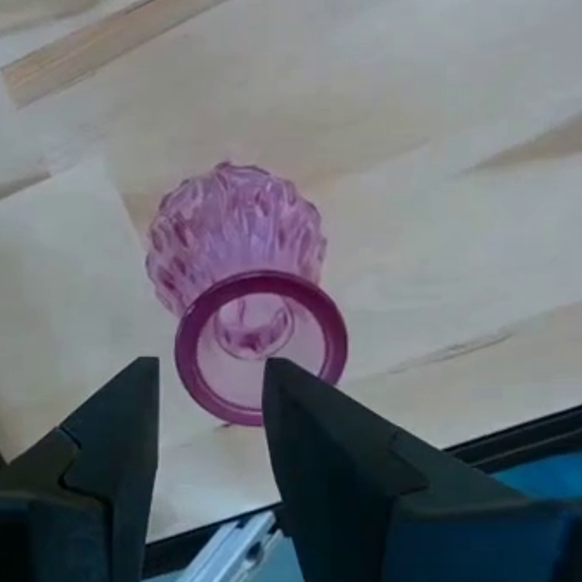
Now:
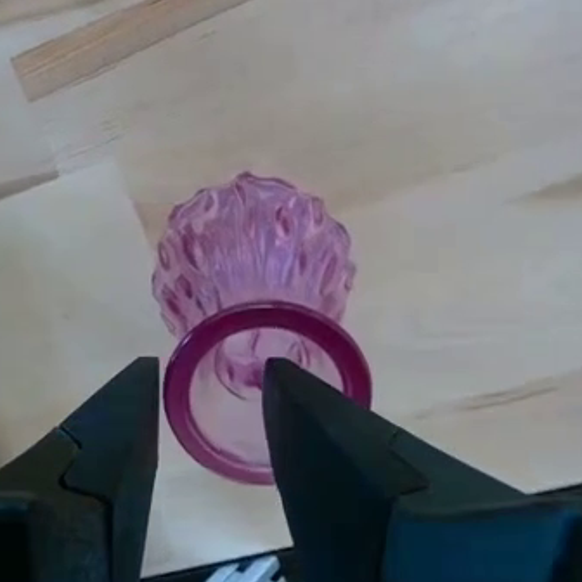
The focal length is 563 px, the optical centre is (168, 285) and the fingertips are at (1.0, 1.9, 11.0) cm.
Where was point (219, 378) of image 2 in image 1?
[219, 343]
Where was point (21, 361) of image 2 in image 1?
[28, 352]
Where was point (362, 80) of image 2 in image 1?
[327, 70]
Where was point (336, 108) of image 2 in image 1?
[305, 96]
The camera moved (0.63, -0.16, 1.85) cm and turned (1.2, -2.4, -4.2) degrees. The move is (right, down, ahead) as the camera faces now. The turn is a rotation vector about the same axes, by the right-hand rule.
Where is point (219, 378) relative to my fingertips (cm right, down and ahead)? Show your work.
Same point in image 1: (219, 343)
Lens distortion: small
Corrected for the turn = (219, 343) rotated by (-1.2, 2.4, 4.2) degrees = (238, 360)
Shift in x = 238 − 219 = 19 px
Pixels from centre = 238 − 168 = 70 px
Depth = (focal length × move right − pixels from centre × move ahead) ÷ shift = (563 × 0.63 − 70 × 1.85) ÷ 19 = (354.69 − 129.5) ÷ 19 = 225.19 ÷ 19 = 11.9 cm
Right of the camera = (x − centre x) × depth ÷ focal length = (219 − 168) × 11.9 ÷ 563 = 1.1 cm
Down from the camera = (y − centre y) × depth ÷ focal length = (378 − 285) × 11.9 ÷ 563 = 2.0 cm
Offset = (right, down, depth) − fingertips = (1.1, 2.0, 11.9) − (1.0, 1.9, 11.0) = (0.1, 0.1, 0.9) cm
Between the fingers? maybe
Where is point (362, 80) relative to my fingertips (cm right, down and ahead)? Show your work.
Same point in image 1: (327, 70)
Lens distortion: small
Corrected for the turn = (327, 70) rotated by (-1.2, 2.4, 4.2) degrees = (367, 94)
Shift in y = 94 − 80 = 14 px
Pixels from centre = 94 − 285 = -191 px
Depth = (focal length × move down − pixels from centre × move ahead) ÷ shift = (563 × (-0.16) − (-191) × 1.85) ÷ 14 = (-90.08 − (-353.35)) ÷ 14 = 263.27 ÷ 14 = 18.8 cm
Right of the camera = (x − centre x) × depth ÷ focal length = (362 − 168) × 18.8 ÷ 563 = 6.5 cm
Down from the camera = (y − centre y) × depth ÷ focal length = (80 − 285) × 18.8 ÷ 563 = -6.8 cm
Offset = (right, down, depth) − fingertips = (6.5, -6.8, 18.8) − (1.0, 1.9, 11.0) = (5.5, -8.7, 7.8) cm
Between the fingers? no
